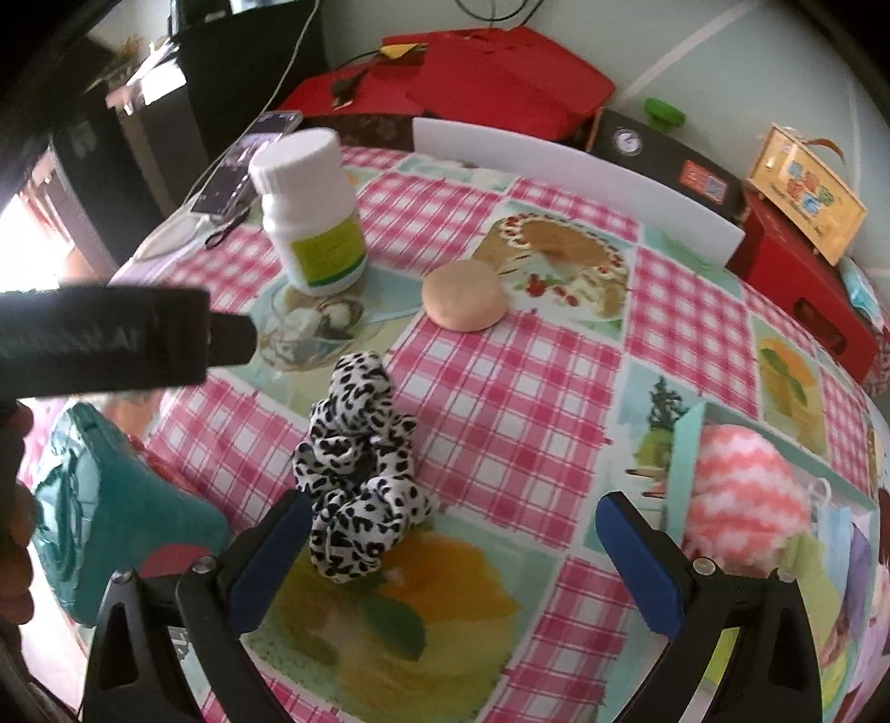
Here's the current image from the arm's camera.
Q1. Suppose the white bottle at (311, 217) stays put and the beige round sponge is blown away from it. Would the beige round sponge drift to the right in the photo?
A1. yes

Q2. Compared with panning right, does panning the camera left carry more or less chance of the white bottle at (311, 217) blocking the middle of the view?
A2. more

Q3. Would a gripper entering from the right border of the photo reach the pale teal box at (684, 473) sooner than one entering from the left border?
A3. yes

